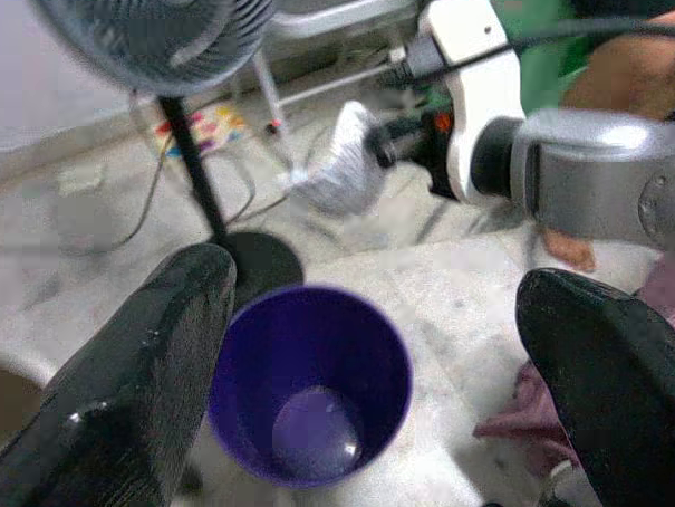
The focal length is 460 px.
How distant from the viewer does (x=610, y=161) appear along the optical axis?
201 mm

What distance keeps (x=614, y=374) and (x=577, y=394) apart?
0.039 ft

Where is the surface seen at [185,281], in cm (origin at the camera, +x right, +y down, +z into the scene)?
(-2.6, 0.5, 7.7)

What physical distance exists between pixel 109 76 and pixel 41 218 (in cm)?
80.7

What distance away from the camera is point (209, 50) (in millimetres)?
520

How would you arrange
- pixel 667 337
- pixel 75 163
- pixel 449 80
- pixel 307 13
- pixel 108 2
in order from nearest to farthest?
pixel 667 337, pixel 449 80, pixel 108 2, pixel 307 13, pixel 75 163

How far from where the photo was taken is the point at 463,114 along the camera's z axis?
259 mm

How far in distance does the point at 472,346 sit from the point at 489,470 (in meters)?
0.228

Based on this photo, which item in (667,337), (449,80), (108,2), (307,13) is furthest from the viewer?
(307,13)

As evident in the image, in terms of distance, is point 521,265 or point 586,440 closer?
point 586,440

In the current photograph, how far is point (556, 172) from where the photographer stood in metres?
0.225

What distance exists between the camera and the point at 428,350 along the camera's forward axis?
906 mm

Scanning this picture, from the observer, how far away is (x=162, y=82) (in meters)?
0.497

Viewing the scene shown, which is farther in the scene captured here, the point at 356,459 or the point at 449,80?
the point at 356,459

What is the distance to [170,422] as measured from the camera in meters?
0.069

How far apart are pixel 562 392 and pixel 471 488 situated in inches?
31.38

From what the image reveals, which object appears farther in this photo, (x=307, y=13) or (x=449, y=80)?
(x=307, y=13)

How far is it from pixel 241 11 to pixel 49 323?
0.758m

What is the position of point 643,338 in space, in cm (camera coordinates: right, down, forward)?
(4.6, 1.3, 6.8)

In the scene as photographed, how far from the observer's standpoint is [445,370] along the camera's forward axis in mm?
884

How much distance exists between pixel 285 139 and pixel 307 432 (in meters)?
0.710

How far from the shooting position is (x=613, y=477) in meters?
0.071

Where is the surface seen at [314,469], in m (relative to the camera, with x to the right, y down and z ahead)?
(-0.040, 0.364, 0.770)
